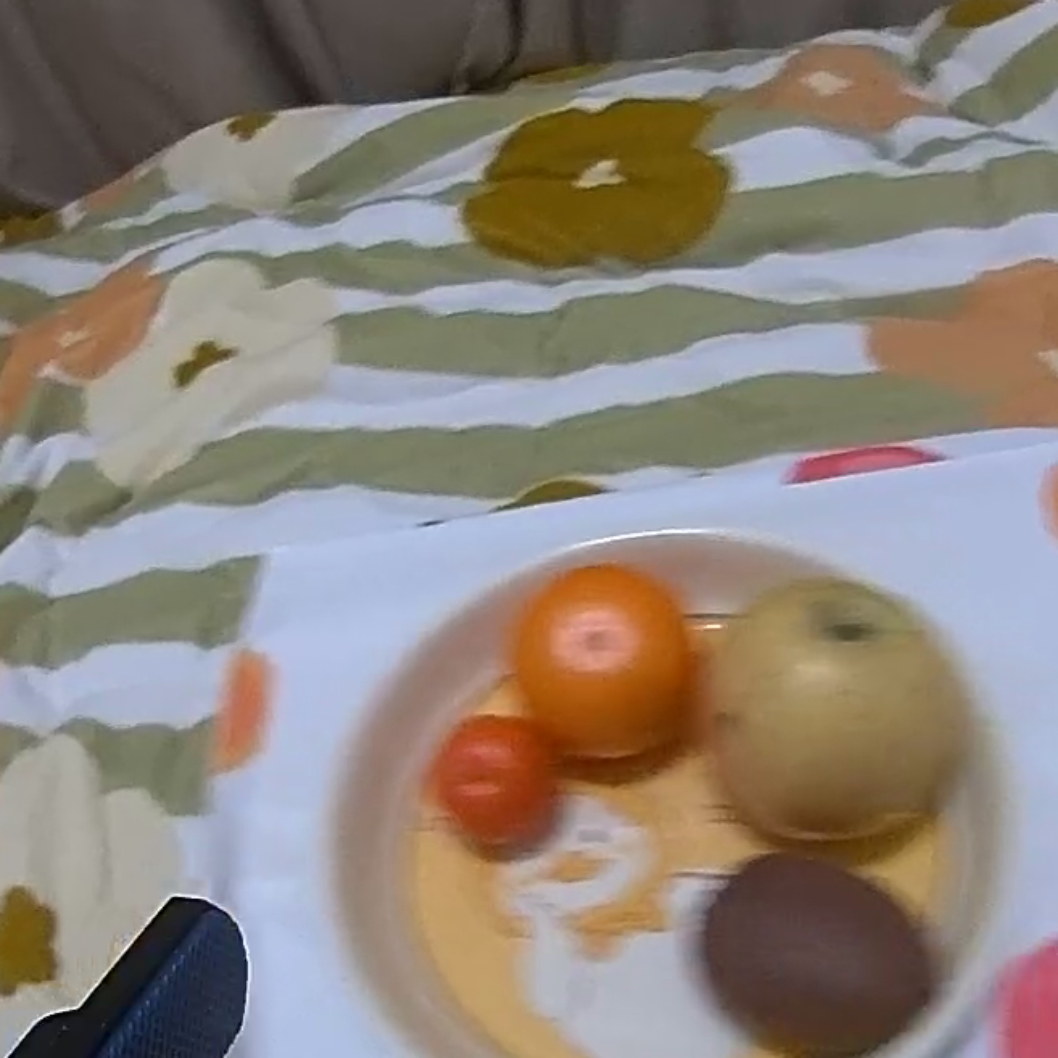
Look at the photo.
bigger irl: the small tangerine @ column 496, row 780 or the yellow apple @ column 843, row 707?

the yellow apple

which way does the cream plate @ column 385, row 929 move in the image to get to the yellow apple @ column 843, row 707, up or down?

up

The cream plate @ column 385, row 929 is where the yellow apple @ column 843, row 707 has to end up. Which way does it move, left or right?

left

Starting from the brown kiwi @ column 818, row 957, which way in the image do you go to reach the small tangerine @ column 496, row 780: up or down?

up

